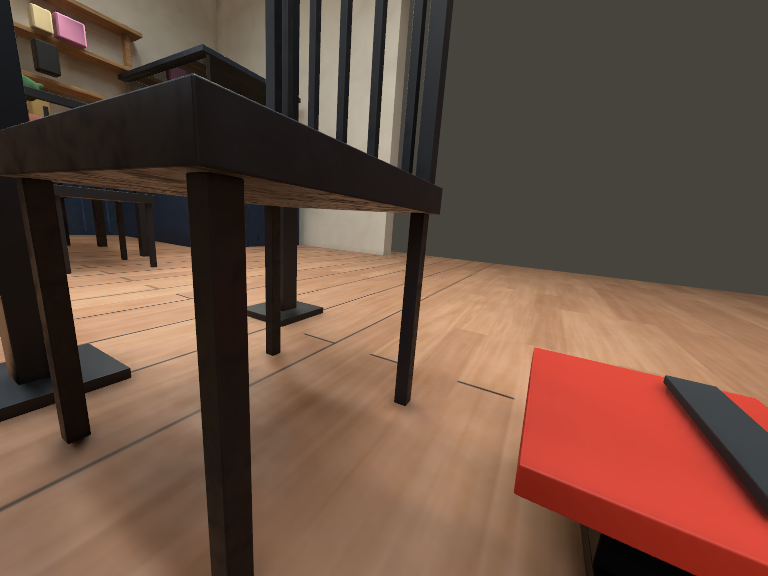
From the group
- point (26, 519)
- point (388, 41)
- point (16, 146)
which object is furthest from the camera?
point (388, 41)

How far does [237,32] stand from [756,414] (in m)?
6.117

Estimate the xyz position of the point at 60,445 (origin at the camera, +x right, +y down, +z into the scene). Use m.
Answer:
(-0.506, 0.247, 0.463)

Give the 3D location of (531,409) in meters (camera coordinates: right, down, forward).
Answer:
(0.159, 0.131, 0.319)

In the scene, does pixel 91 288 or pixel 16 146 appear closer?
pixel 16 146

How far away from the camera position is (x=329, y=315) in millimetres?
1198

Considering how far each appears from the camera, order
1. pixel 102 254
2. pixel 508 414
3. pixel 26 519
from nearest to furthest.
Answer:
pixel 26 519
pixel 508 414
pixel 102 254

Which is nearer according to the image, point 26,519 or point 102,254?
point 26,519

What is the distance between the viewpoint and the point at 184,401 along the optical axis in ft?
1.943

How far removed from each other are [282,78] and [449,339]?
0.878 m

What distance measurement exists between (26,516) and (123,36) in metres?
5.233

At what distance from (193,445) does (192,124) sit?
1.670ft

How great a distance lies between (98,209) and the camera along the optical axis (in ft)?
8.491

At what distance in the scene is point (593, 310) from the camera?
161.6cm

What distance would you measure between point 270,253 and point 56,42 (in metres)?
4.443

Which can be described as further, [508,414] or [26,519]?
[508,414]

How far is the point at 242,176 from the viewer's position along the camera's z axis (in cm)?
21.3

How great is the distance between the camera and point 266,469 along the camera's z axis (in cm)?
44.7

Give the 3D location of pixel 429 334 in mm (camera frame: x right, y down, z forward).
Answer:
(164, 168, 1066)

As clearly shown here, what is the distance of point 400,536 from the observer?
1.197 ft

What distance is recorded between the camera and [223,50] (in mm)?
4508

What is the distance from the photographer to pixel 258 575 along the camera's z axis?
1.033 feet

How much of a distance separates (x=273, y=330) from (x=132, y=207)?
4009 mm
